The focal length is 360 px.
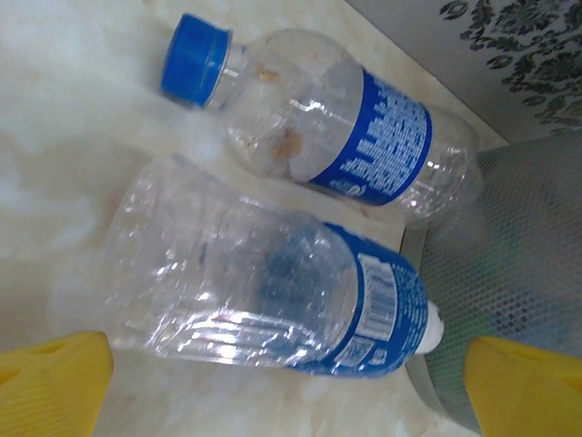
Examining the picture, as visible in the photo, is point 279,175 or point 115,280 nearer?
point 115,280

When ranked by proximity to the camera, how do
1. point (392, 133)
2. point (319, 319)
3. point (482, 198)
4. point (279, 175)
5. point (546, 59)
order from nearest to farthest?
point (319, 319) → point (392, 133) → point (279, 175) → point (482, 198) → point (546, 59)

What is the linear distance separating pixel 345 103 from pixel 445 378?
0.18 metres

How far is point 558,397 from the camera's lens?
0.06 meters

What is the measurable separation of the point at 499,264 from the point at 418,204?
0.176 feet

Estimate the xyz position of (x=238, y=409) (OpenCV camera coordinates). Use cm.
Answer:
(-2.2, 8.8, 16.7)

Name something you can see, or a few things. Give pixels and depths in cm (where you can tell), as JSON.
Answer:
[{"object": "crushed bottle", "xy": [273, 291]}, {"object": "bin", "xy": [523, 237], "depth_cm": 18.0}, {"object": "blue-capped bottle", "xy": [336, 127], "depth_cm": 14.1}]

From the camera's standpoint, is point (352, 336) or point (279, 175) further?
point (279, 175)

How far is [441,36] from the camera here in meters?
0.23

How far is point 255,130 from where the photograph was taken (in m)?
0.15

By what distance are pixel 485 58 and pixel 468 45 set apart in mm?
18

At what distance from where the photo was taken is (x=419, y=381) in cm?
23.7

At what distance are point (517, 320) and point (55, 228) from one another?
0.21 meters

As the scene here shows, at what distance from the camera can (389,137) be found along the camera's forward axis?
14.7cm

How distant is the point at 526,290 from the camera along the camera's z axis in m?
0.17

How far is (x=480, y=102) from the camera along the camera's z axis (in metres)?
0.29

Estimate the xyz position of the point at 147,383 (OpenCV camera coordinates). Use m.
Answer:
(-0.055, 0.066, 0.144)

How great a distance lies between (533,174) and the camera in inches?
7.68
